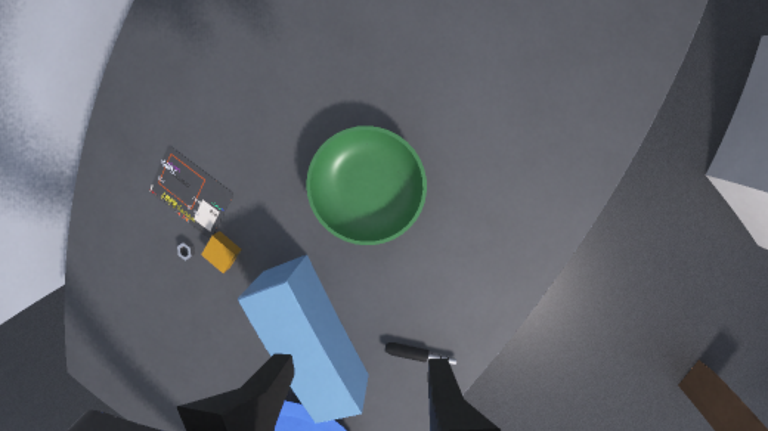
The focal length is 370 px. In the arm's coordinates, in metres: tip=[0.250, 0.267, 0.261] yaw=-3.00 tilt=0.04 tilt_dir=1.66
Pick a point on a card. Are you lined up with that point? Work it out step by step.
Card: at (191, 192)
Spot straight below the gripper: (389, 229)
Gap right in the image ≈ -0.187 m
Gap up in the image ≈ 0.034 m
Image right, in the arm's axes = (cos(yaw), sin(yaw)) = (cos(-3.00), sin(-3.00)) = (-0.990, -0.141)
Image up, in the arm's axes = (-sin(yaw), cos(yaw)) = (0.141, -0.990)
Move = gap right × image right + gap up × image up = -0.187 × (-0.990, -0.141) + 0.034 × (0.141, -0.990) = (0.190, -0.007) m
Goal = tip + move = (0.250, 0.267) + (0.190, -0.007) = (0.440, 0.260) m
Length of the move = √(0.190² + (-0.007)²) = 0.190 m
Lined up (within 0.02 m)? 0.190 ≥ 0.02, so no
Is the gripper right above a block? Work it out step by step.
Block: at (310, 337)
Spot straight below the gripper: (389, 229)
Gap right in the image ≈ -0.061 m
Gap up in the image ≈ -0.075 m
Image right, in the arm's axes = (cos(yaw), sin(yaw)) = (cos(-3.00), sin(-3.00)) = (-0.990, -0.141)
Image up, in the arm's axes = (-sin(yaw), cos(yaw)) = (0.141, -0.990)
Move = gap right × image right + gap up × image up = -0.061 × (-0.990, -0.141) + (-0.075) × (0.141, -0.990) = (0.050, 0.083) m
Goal = tip + move = (0.250, 0.267) + (0.050, 0.083) = (0.300, 0.350) m
Length of the move = √(0.050² + 0.083²) = 0.097 m
Lined up (within 0.02 m)? 0.097 ≥ 0.02, so no
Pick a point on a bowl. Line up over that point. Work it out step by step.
Bowl: at (367, 185)
Spot straight below the gripper: (389, 229)
Gap right in the image ≈ -0.018 m
Gap up in the image ≈ 0.034 m
Image right, in the arm's axes = (cos(yaw), sin(yaw)) = (cos(-3.00), sin(-3.00)) = (-0.990, -0.141)
Image up, in the arm's axes = (-sin(yaw), cos(yaw)) = (0.141, -0.990)
Move = gap right × image right + gap up × image up = -0.018 × (-0.990, -0.141) + 0.034 × (0.141, -0.990) = (0.023, -0.031) m
Goal = tip + move = (0.250, 0.267) + (0.023, -0.031) = (0.273, 0.236) m
Length of the move = √(0.023² + (-0.031)²) = 0.039 m
Lined up already (within 0.02 m)? 0.039 ≥ 0.02, so no
